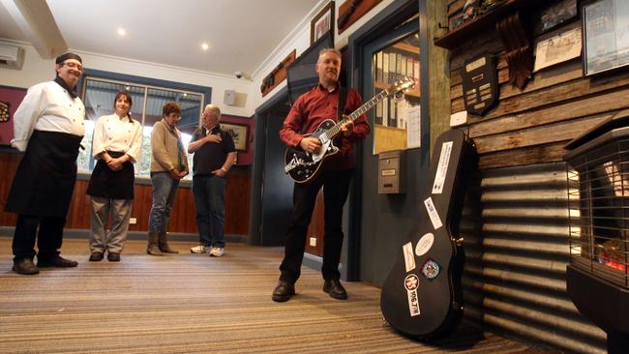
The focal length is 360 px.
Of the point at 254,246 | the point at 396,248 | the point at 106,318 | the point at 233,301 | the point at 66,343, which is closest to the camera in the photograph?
the point at 66,343

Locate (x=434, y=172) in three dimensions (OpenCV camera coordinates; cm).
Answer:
(52, -2, 155)

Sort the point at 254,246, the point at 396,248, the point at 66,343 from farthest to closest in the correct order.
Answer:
1. the point at 254,246
2. the point at 396,248
3. the point at 66,343

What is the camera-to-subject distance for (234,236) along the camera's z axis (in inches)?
211

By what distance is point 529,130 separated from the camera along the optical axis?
138 centimetres

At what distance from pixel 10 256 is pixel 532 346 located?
3621 mm

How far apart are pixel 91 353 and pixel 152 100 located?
5083mm

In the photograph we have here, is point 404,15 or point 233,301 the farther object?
point 404,15

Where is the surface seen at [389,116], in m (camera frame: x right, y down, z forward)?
(0.52, -0.42, 2.48)

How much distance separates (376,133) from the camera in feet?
8.24

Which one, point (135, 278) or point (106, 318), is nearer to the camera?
point (106, 318)

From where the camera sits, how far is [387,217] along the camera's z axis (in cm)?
228

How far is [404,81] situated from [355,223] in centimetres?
113

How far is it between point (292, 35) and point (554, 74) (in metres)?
3.43

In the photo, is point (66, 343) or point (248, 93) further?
point (248, 93)

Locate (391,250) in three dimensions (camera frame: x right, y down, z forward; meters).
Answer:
(0.48, 0.46, 2.21)

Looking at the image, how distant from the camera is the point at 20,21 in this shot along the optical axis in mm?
3828

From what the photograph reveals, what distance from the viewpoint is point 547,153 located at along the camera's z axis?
1310 mm

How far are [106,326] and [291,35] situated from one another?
374 centimetres

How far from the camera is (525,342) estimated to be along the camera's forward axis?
130 cm

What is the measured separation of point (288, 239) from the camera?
1.87 metres

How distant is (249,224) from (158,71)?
2.73 metres

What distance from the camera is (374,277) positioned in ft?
7.72
